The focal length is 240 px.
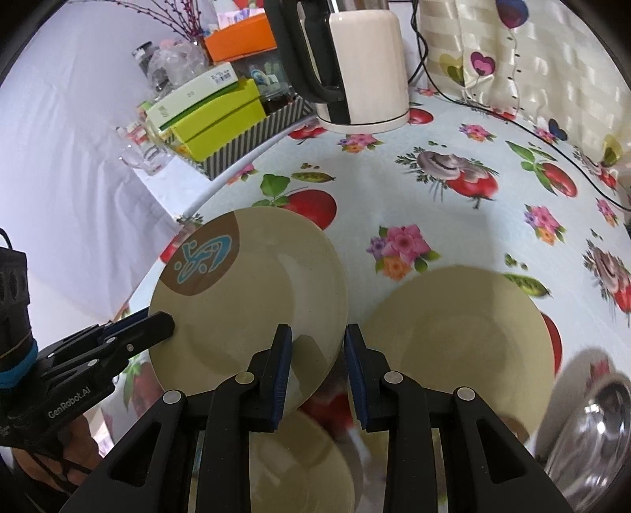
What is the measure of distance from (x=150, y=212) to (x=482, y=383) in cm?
114.1

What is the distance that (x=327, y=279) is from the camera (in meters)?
0.135

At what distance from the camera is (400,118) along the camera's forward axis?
0.276 m

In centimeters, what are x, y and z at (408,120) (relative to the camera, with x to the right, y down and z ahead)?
(13.8, -21.8, 29.1)

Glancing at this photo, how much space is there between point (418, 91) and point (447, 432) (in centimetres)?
51.5

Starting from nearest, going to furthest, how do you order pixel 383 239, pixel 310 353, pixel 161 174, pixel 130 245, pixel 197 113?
pixel 310 353
pixel 383 239
pixel 197 113
pixel 161 174
pixel 130 245

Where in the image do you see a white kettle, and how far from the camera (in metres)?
(363, 67), 0.212 metres

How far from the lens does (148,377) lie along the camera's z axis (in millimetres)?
192

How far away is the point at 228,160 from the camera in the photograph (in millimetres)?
329

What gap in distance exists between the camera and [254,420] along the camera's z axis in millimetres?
64

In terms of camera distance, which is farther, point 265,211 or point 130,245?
point 130,245

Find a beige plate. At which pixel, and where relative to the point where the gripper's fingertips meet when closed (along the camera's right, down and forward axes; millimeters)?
(252, 312), offset (-41, -8, 20)

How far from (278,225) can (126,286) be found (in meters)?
1.133

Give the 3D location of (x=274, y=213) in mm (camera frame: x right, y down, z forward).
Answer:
(-28, -38, 163)

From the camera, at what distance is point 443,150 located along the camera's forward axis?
0.798 feet

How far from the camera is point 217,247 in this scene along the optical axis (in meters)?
0.171

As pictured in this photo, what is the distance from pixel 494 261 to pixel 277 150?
12.00 inches

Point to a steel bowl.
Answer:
[592,426]

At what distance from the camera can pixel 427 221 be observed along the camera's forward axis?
0.198 metres

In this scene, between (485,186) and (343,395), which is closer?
(343,395)
